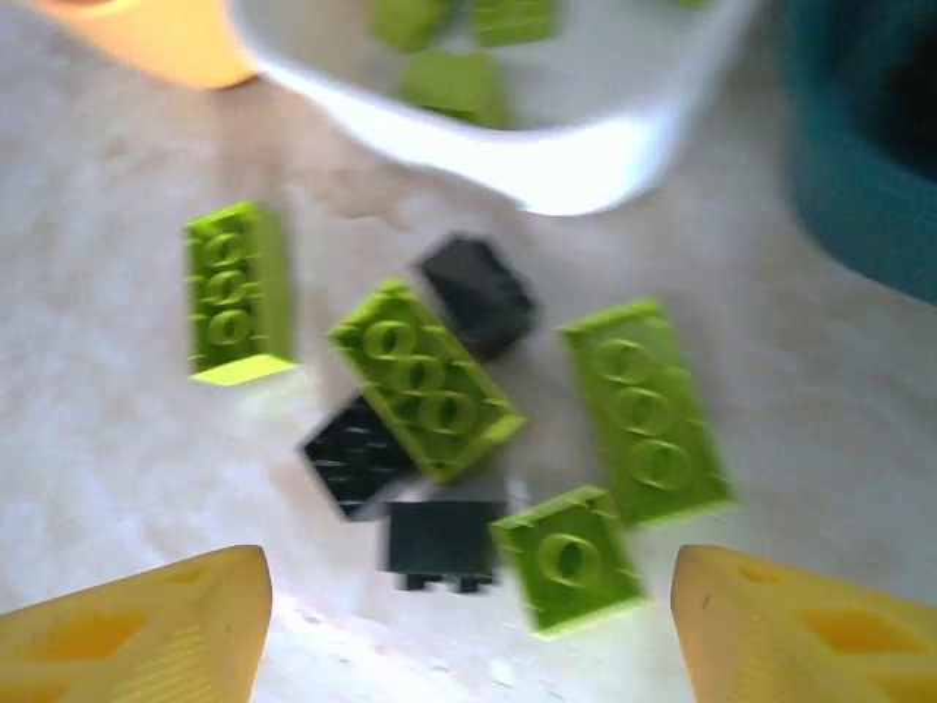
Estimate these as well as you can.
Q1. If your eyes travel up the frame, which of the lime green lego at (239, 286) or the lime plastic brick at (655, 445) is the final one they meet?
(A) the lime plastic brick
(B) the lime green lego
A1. (B)

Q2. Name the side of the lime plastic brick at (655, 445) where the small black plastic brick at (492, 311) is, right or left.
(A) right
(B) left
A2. (B)

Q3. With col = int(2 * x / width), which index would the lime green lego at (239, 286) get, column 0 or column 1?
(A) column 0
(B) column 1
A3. (A)

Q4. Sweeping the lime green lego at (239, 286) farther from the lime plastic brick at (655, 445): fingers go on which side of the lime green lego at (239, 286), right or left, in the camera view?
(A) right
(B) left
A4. (A)

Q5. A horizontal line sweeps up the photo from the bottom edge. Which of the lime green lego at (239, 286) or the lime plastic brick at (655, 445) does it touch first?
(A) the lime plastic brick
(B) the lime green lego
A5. (A)

